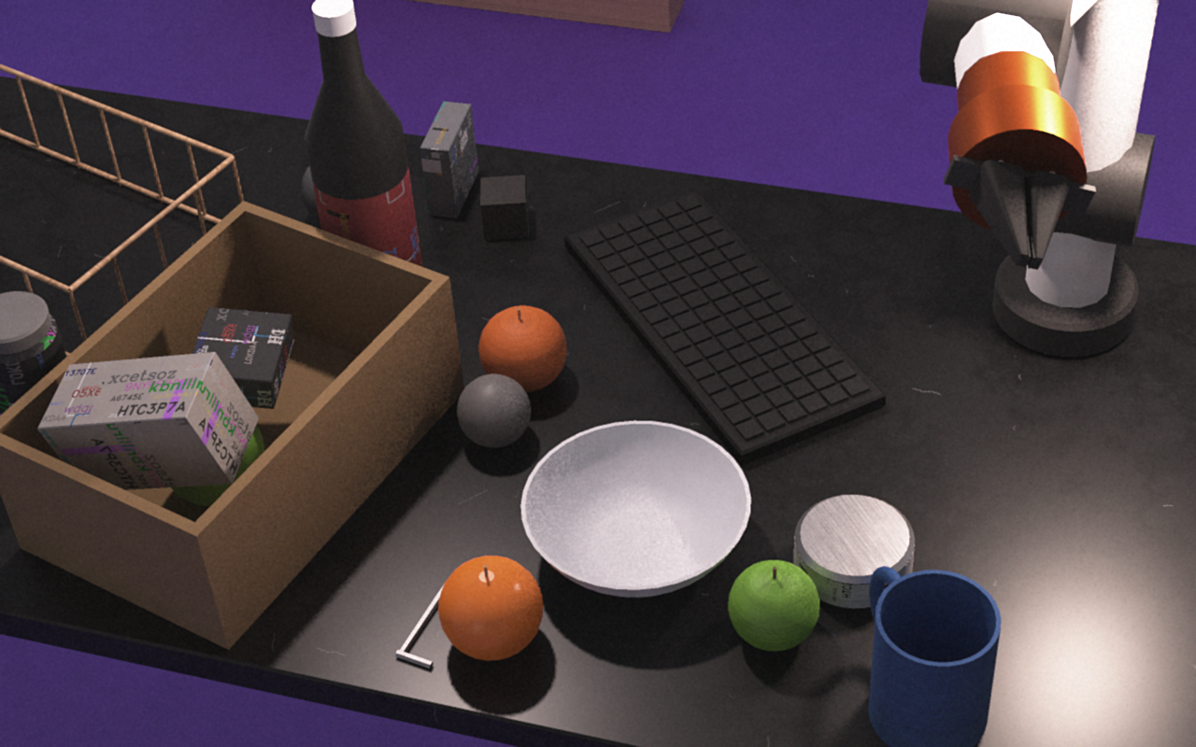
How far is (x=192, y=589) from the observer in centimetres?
137.6

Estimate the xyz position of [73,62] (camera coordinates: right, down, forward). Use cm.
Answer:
(-93.7, -55.6, 354.1)

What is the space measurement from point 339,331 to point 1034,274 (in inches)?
22.01

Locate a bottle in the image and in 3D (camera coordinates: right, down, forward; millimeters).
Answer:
(358, 147), at (-181, -172, 1502)

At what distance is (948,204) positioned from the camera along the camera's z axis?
3.128m

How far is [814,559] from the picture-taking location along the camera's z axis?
139.3cm

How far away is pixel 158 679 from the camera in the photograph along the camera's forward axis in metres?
2.514

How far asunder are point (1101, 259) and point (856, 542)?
1.070ft

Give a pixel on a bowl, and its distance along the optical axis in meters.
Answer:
(635, 507), 1.479 meters

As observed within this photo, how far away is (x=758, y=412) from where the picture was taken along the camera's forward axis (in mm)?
1528

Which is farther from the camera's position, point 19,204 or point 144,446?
point 19,204

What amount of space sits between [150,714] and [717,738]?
132.3 cm

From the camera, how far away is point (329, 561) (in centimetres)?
146.1

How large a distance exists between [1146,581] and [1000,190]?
346 mm

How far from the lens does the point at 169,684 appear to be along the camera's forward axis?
98.69 inches

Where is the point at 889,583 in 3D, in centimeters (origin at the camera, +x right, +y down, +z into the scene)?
(19.2, 13.9, 131.1)

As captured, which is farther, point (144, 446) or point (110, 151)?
point (110, 151)

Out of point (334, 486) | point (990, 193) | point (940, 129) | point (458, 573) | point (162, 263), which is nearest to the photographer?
point (990, 193)

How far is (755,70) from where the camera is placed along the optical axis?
3419 millimetres
